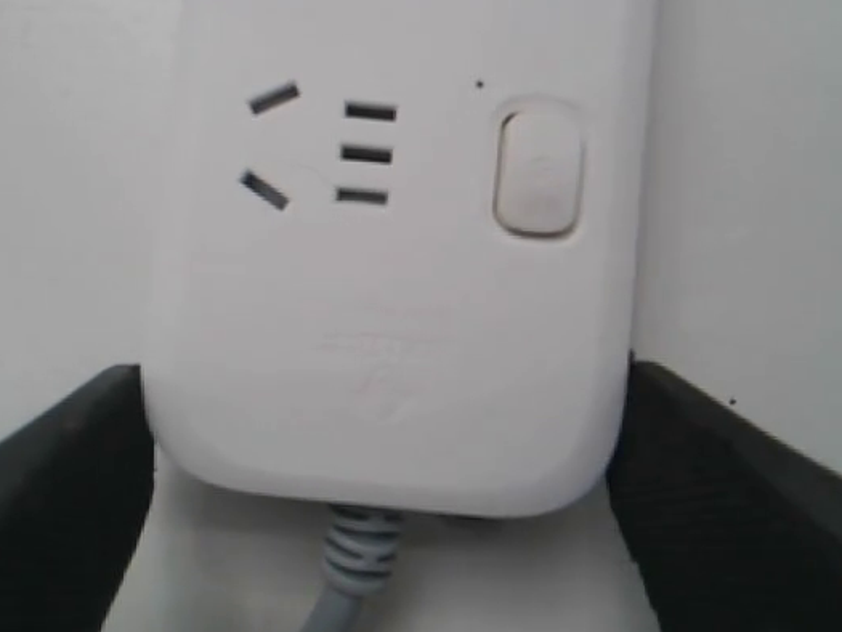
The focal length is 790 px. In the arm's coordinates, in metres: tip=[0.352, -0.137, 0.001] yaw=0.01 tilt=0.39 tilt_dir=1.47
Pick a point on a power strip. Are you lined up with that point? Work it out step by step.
Power strip: pixel (398, 294)
Where the gripper would land: (388, 452)
Error right in the picture ≈ 0.001 m
Error up in the picture ≈ 0.024 m
Picture right, in the arm's axes = (cos(yaw), sin(yaw)) = (cos(0.01), sin(0.01)) = (1.000, 0.010)
Picture up, in the arm's axes = (-sin(yaw), cos(yaw)) = (-0.010, 1.000)
Move = error right * picture right + error up * picture up = 0.001 * (1.000, 0.010) + 0.024 * (-0.010, 1.000) = (0.001, 0.024) m
Goal = tip + move = (0.352, -0.137) + (0.001, 0.024) = (0.353, -0.113) m
Distance to move = sqrt(0.001^2 + 0.024^2) = 0.024 m
Lined up (within 0.02 m)? 0.024 >= 0.02, so no
